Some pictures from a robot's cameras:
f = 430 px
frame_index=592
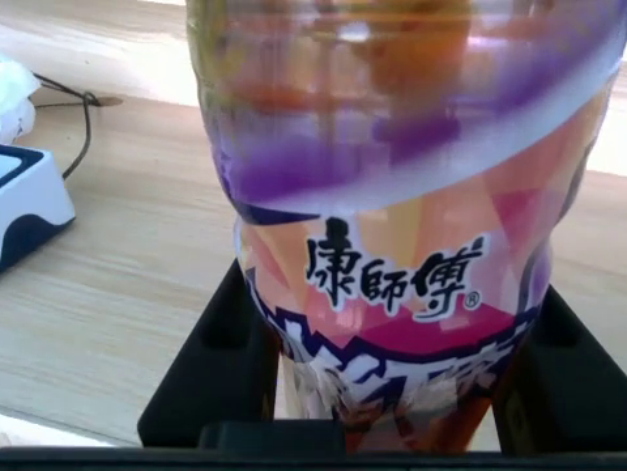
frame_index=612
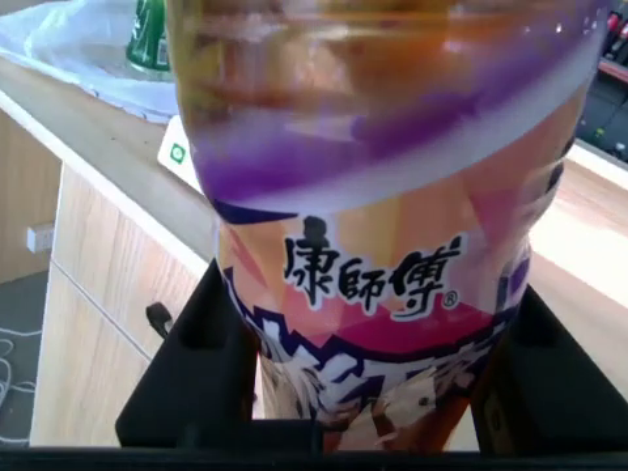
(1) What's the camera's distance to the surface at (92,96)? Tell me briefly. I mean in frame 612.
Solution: Roughly 51.2 centimetres.
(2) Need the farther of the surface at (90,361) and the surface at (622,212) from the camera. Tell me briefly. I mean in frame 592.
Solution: It would be the surface at (622,212).
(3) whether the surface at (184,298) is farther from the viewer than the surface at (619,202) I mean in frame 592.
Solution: No.
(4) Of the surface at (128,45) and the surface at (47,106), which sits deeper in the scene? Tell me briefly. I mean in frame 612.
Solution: The farther one is the surface at (128,45).
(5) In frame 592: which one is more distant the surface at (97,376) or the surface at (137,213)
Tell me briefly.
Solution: The surface at (137,213) is further away.
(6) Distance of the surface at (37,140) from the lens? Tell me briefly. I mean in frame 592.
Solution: The depth is 54.4 centimetres.
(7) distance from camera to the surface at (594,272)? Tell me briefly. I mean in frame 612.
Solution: The camera is 64.9 centimetres from the surface at (594,272).
